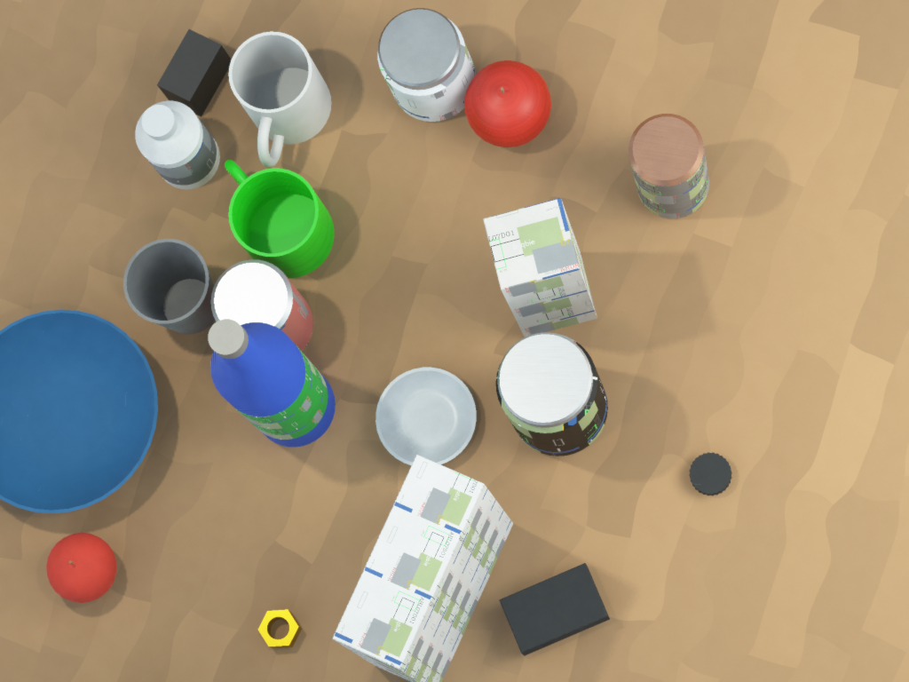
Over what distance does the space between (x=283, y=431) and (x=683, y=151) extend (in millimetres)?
430

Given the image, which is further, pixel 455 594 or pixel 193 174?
pixel 193 174

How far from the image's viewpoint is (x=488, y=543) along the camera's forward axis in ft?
8.03

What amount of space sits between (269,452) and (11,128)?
0.41 meters

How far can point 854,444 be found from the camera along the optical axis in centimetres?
250.4

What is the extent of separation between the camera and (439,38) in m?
2.52

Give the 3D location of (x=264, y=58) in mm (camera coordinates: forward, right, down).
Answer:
(2602, -175, -262)

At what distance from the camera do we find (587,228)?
2.58 m

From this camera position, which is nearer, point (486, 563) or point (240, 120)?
point (486, 563)

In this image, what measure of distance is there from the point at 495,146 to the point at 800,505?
17.17 inches

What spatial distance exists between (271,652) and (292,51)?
0.55 meters

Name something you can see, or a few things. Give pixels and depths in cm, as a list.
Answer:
- bottle [177, 145]: 254.1 cm
- can [669, 165]: 245.4 cm

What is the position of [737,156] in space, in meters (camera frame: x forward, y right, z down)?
(2.573, 0.259, -0.169)

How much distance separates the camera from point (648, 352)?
254.6 centimetres

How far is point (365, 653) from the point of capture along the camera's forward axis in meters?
2.30

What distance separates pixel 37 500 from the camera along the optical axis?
2.56 m

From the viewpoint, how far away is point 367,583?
7.574 feet
